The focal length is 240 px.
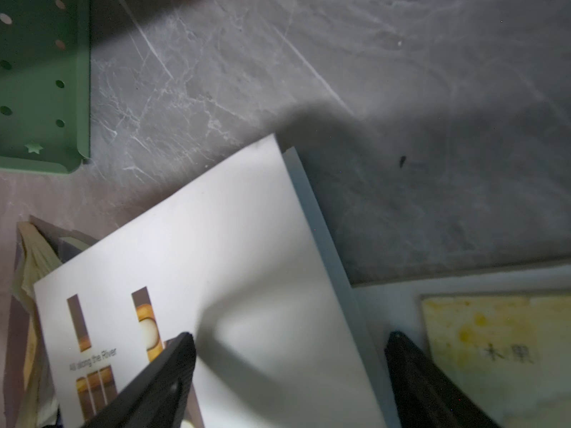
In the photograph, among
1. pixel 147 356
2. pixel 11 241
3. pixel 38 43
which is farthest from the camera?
pixel 11 241

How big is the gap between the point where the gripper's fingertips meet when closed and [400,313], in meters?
0.048

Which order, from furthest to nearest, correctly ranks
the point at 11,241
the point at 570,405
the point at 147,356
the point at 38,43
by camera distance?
the point at 11,241 > the point at 38,43 > the point at 147,356 > the point at 570,405

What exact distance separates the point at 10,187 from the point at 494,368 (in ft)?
1.512

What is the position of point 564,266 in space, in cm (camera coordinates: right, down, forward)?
(9.3, 1.6, 7.8)

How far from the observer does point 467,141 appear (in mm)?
90

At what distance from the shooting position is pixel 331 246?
0.376ft

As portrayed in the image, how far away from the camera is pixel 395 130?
101mm

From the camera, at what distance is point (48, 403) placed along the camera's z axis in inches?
8.45

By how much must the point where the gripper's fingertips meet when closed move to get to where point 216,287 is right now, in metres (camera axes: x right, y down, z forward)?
(-0.031, -0.021, 0.003)

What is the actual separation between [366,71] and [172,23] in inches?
5.45

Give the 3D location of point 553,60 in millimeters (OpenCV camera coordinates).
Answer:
(91, -48, 78)

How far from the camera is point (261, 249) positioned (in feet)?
0.302

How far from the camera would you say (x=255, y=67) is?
5.19 inches

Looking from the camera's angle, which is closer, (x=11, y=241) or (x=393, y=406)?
(x=393, y=406)

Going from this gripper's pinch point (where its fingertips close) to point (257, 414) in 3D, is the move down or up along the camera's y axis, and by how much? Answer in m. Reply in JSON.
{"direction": "down", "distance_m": 0.023}

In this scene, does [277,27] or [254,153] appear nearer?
[254,153]

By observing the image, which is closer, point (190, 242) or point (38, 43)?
point (190, 242)

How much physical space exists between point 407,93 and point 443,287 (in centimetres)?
7.5

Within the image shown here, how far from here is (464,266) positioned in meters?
0.092

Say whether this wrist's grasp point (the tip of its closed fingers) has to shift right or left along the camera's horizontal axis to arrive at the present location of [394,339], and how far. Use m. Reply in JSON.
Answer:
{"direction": "right", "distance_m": 0.039}

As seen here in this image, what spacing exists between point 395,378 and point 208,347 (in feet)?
0.245

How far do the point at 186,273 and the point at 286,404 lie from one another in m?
0.062

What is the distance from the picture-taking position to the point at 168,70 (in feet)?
0.535

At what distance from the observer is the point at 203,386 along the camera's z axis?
10.3 cm

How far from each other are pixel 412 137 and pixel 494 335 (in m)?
0.073

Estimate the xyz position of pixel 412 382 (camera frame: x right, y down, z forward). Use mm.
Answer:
(41, 51, 78)
